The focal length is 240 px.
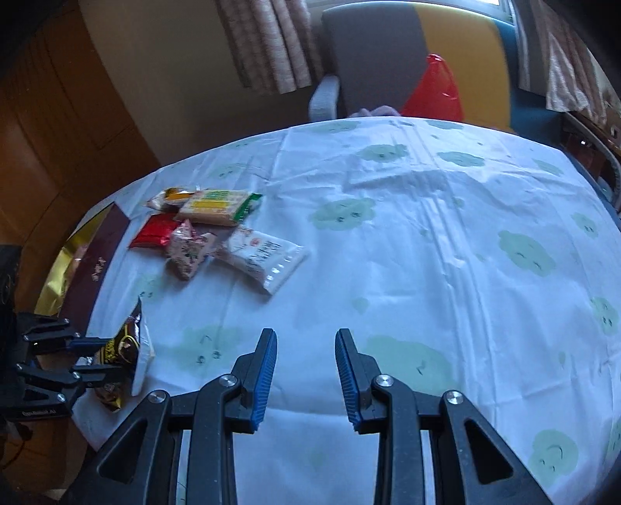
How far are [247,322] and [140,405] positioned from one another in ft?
0.398

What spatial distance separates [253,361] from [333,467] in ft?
0.284

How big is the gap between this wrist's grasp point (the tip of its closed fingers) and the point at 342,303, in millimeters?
49

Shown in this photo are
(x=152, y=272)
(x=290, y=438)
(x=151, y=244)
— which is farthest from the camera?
(x=151, y=244)

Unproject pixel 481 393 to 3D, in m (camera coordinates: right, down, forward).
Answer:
(0.110, 0.076, 0.103)

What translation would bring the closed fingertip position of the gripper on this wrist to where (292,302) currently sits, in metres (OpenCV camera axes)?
(-0.011, -0.013, 0.052)

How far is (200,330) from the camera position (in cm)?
18.3

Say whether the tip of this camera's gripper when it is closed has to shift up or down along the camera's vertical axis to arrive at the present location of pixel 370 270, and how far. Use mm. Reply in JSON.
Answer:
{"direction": "up", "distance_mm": 37}

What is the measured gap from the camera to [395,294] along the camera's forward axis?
0.531 ft

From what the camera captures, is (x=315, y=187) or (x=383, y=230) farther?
(x=315, y=187)

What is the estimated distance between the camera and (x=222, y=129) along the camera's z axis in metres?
1.262

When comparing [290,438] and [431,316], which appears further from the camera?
[431,316]

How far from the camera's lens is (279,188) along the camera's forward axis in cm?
27.1

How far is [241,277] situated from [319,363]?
10.5 cm

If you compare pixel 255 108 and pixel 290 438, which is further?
pixel 255 108

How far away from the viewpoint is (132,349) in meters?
0.144

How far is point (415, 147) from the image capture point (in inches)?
10.22

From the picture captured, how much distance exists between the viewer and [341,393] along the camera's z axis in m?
0.130

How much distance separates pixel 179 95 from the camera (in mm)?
1045

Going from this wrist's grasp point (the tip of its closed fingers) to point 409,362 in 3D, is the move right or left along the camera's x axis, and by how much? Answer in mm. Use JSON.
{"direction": "right", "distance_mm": 63}

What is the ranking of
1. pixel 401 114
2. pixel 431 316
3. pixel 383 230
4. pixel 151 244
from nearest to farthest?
pixel 431 316 < pixel 383 230 < pixel 151 244 < pixel 401 114

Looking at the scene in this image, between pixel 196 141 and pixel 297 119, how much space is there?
29.07 inches

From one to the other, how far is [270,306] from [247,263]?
44mm

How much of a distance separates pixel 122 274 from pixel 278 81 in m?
0.921

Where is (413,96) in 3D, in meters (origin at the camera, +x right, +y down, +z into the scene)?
(0.300, -0.485, 0.481)

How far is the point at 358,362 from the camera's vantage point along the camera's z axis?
0.307 ft

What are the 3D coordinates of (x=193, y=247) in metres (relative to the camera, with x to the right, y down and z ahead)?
(-0.112, -0.024, 0.220)
